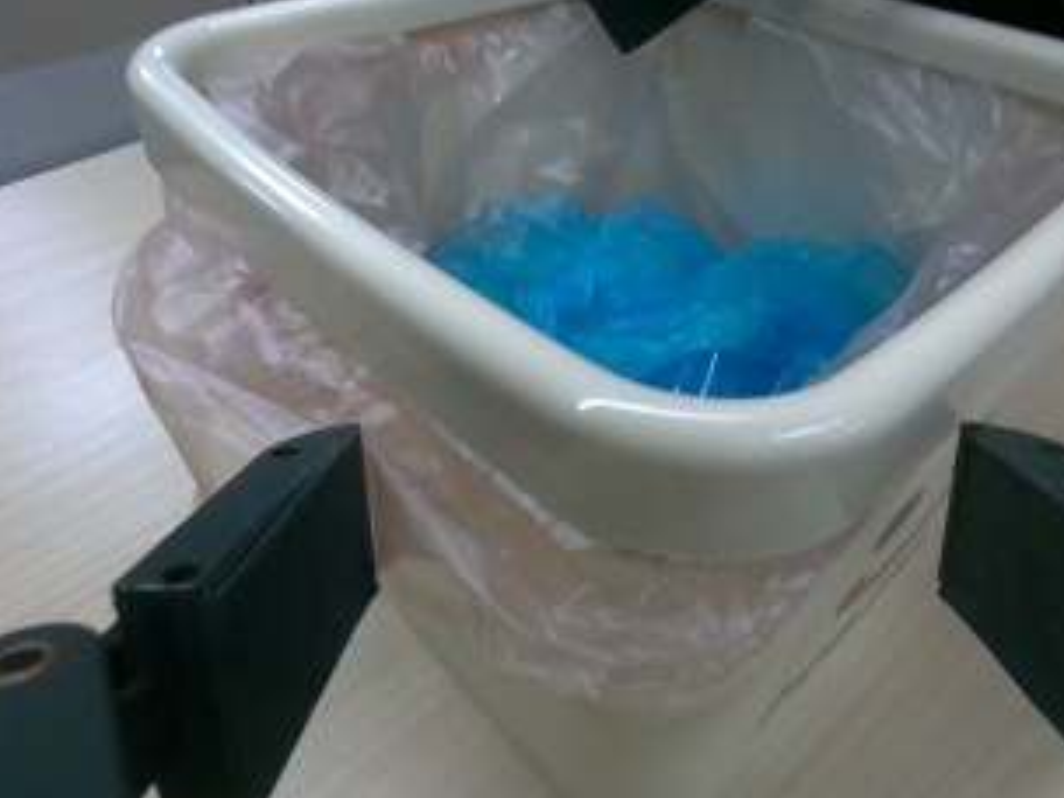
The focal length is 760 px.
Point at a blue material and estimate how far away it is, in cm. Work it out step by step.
Location: (698, 320)
Edge pixels: (427, 255), (854, 332)
Span in pixels = sqrt((854 - 427)^2 + (332 - 255)^2) = 434 px
Real span: about 11.3 cm
Depth = focal length * real span / span in pixels = 760 * 11.3 / 434 = 19.8 cm
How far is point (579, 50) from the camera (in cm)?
21.6
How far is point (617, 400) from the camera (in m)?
0.084
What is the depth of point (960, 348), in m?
0.080
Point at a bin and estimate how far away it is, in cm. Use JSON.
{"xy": [645, 540], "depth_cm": 8.8}
